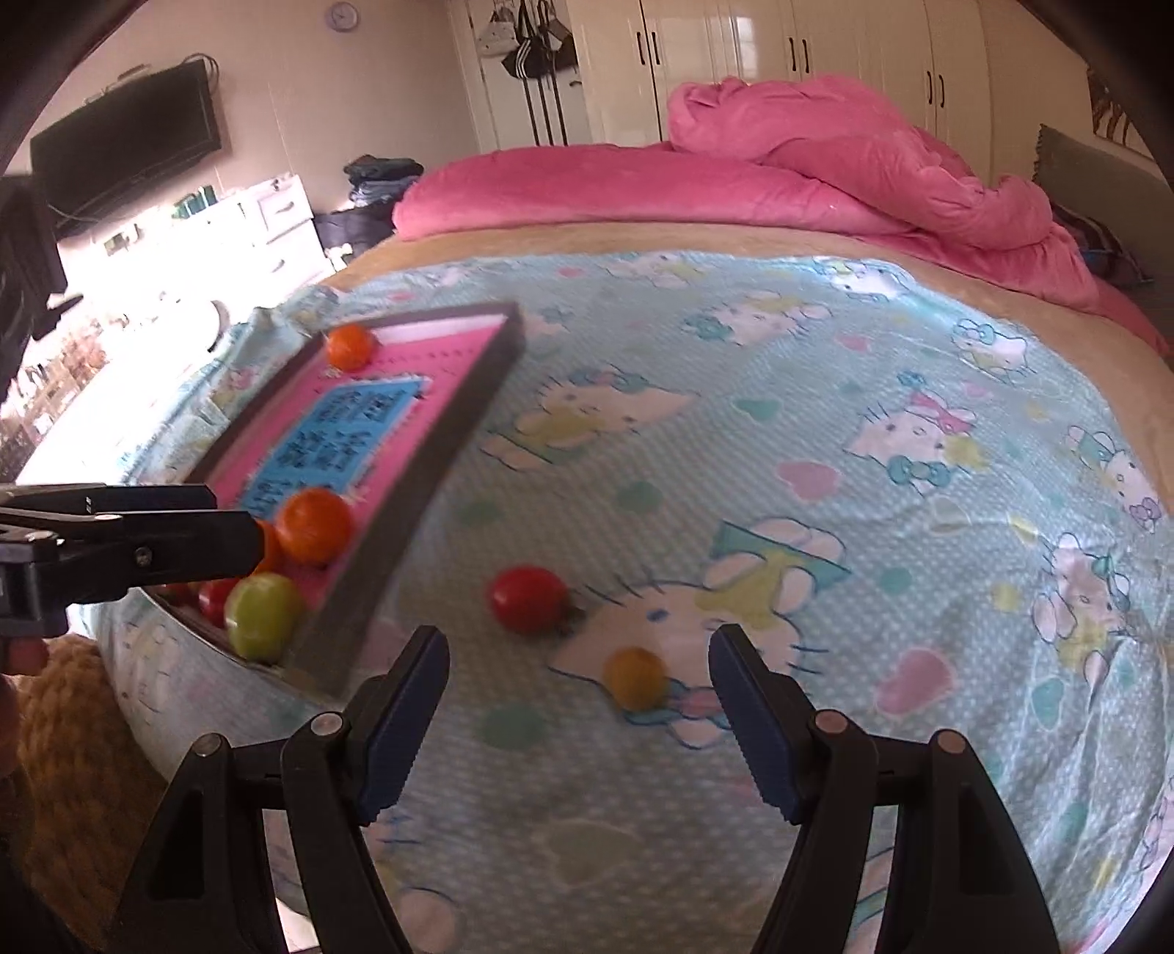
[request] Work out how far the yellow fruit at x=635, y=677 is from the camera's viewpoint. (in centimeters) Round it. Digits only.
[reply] 16
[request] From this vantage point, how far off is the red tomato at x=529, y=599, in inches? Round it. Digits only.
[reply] 7
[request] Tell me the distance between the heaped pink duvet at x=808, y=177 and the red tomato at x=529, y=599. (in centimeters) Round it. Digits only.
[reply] 77
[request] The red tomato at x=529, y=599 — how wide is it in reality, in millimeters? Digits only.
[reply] 33
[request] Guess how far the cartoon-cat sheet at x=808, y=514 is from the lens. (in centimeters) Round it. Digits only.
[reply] 20
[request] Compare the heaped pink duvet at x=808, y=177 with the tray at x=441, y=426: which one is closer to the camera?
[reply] tray
